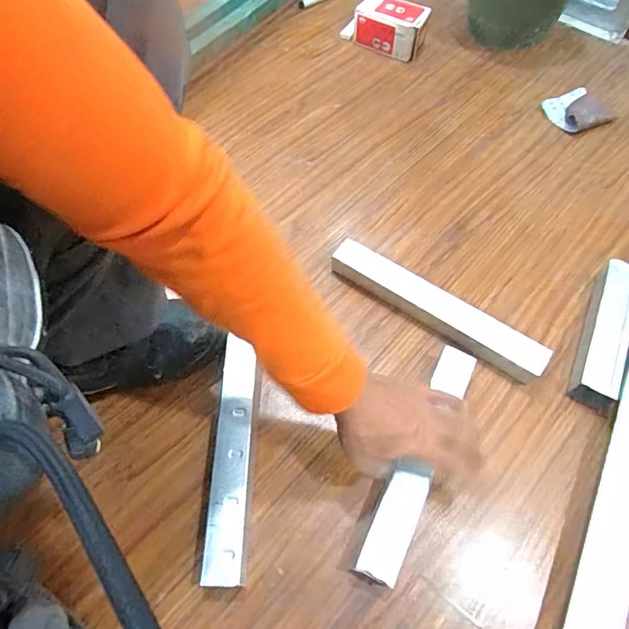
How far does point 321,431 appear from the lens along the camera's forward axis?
1.853ft

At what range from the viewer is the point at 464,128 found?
805mm

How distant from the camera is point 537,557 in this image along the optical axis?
50.7 cm

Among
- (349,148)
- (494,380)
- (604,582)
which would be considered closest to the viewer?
(604,582)

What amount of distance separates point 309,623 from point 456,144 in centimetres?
70.8

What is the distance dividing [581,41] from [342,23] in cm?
48.0

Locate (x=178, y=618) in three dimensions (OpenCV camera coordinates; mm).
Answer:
(-133, 295, 481)

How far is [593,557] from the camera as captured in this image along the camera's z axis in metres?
0.483

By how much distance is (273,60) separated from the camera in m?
0.922

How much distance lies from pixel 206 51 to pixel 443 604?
89.4cm

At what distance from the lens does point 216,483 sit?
0.505 m

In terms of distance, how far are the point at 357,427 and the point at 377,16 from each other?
2.673 feet

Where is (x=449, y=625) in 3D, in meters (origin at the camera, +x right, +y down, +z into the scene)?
(0.127, 0.294, 0.480)

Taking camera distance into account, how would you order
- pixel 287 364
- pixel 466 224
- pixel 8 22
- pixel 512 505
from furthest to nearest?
pixel 466 224, pixel 512 505, pixel 287 364, pixel 8 22

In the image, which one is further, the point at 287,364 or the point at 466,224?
the point at 466,224

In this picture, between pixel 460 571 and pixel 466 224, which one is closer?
pixel 460 571

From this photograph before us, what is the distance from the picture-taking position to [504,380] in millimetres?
598

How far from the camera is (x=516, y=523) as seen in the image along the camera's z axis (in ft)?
1.714

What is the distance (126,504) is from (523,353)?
0.482 meters

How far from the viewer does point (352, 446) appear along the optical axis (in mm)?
440

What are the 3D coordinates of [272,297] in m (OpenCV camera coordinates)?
(-0.029, -0.013, 0.328)

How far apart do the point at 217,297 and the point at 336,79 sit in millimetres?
735
